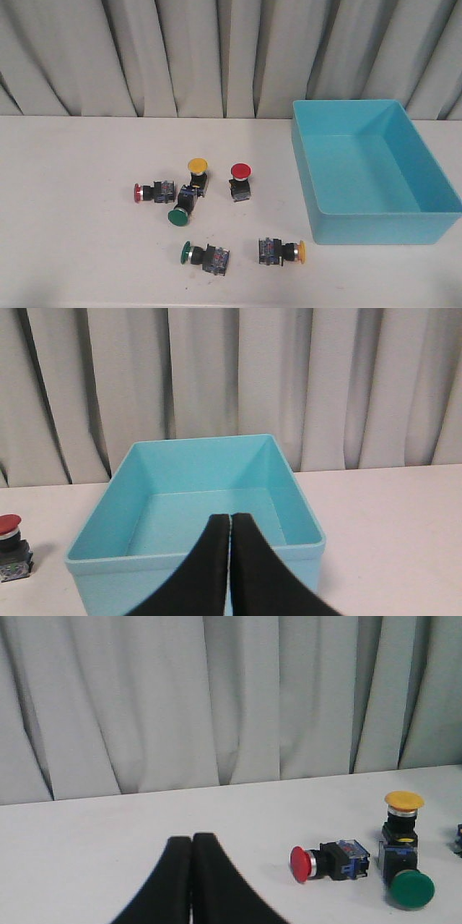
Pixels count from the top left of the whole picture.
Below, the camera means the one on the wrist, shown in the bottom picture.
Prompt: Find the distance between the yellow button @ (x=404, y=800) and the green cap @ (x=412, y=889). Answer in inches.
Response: 3.9 in

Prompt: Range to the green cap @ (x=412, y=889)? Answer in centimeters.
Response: 38.3 cm, roughly.

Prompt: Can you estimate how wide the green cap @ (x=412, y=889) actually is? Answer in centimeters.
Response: 3.7 cm or so.

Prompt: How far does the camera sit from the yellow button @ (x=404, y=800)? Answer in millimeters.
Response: Close to 440 mm.

